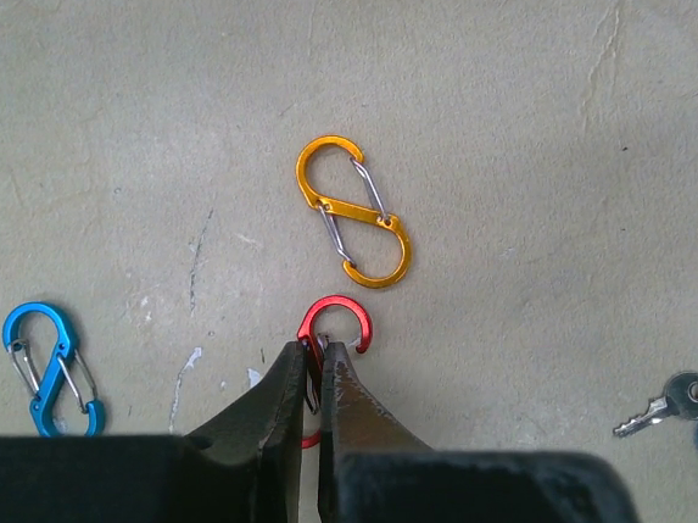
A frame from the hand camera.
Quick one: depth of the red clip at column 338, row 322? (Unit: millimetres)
153 mm
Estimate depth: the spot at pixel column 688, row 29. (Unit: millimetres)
148 mm
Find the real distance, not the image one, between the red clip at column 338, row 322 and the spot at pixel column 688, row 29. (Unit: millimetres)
142 mm
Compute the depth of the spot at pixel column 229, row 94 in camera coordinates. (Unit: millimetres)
156 mm
